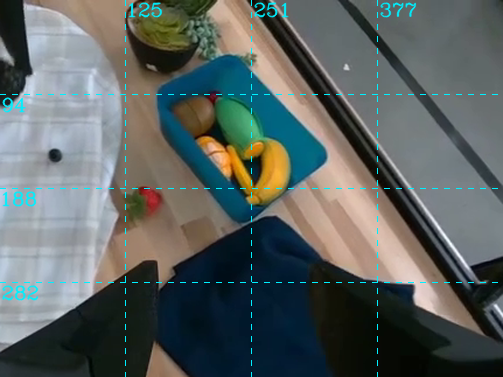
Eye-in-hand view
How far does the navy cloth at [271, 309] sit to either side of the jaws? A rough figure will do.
Right: 6 cm
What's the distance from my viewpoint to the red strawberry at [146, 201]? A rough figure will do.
About 41 cm
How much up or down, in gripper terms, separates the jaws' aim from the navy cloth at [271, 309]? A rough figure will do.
Down: 19 cm
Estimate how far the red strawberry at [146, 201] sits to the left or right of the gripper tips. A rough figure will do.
Left: 7 cm
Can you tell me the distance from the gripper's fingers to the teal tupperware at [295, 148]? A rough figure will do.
About 39 cm
